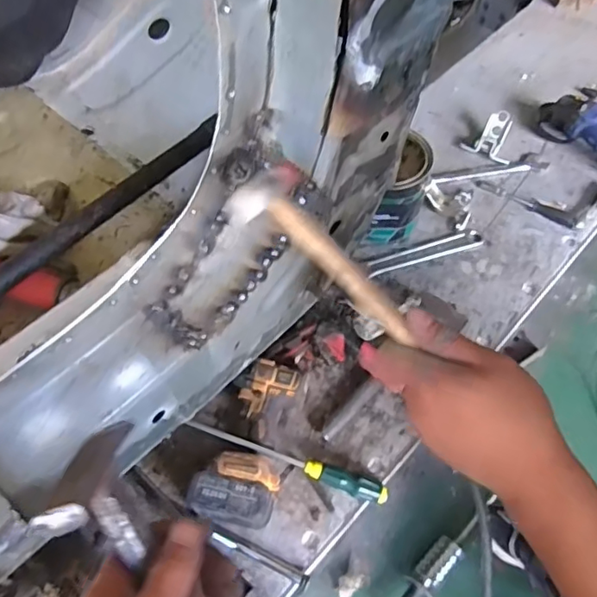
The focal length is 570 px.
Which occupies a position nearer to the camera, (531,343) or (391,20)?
(391,20)

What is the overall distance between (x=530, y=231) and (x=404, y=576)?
0.789 metres

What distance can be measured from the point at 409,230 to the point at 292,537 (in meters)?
0.611

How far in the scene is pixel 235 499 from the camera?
781 mm

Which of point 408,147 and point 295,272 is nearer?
point 295,272

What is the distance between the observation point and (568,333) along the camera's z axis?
5.486ft

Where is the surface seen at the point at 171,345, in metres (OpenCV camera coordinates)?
(-0.108, 0.040, 0.482)

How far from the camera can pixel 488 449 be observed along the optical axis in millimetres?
372

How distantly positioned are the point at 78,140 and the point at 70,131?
0.068 ft

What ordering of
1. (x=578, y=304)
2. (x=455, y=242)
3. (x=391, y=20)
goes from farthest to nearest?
(x=578, y=304) → (x=455, y=242) → (x=391, y=20)

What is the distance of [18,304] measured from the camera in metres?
0.636

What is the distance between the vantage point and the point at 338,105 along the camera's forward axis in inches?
16.18

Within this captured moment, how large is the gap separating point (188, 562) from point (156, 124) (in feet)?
1.931

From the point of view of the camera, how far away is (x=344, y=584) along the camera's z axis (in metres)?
1.276

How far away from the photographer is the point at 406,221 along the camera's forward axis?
1080 mm

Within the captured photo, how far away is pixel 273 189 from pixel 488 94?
113.1 cm

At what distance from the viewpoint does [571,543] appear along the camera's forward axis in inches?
13.29

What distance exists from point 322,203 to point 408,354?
0.156 metres

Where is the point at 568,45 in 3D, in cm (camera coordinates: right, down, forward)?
(70.1, -65.8, 147.5)

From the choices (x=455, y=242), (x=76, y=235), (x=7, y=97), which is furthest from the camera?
(x=455, y=242)

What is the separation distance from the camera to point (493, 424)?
0.371 m

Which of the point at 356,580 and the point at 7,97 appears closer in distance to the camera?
the point at 7,97

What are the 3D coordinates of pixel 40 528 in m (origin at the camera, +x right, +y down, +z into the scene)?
(-0.120, 0.107, 0.264)
